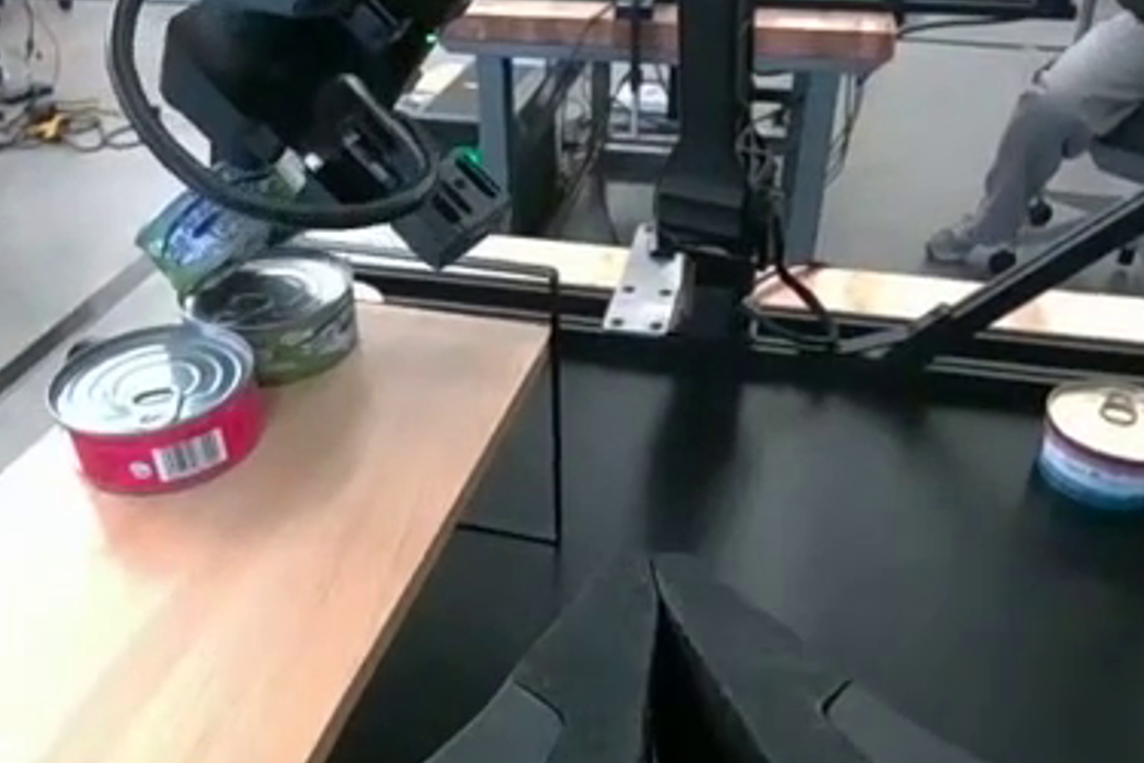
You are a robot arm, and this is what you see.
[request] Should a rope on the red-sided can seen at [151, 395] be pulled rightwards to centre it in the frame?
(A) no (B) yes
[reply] (B)
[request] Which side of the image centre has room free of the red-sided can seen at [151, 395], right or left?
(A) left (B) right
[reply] (B)
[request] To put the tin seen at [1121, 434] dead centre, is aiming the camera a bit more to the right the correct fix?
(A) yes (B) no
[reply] (A)
